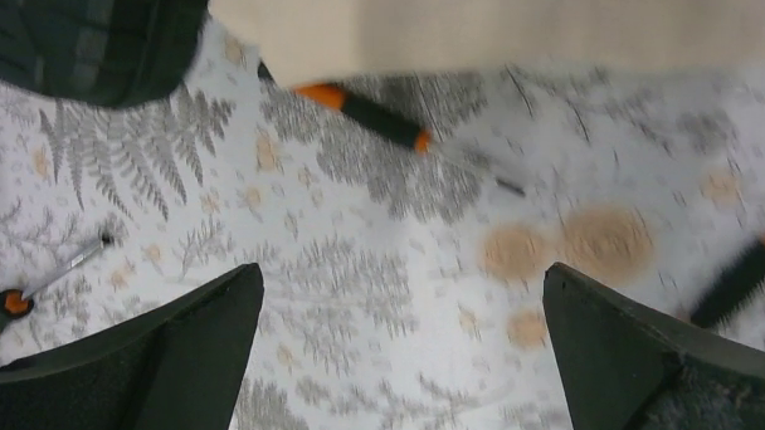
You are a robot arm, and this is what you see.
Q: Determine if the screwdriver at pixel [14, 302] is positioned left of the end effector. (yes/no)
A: yes
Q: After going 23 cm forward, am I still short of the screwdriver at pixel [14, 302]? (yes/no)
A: no
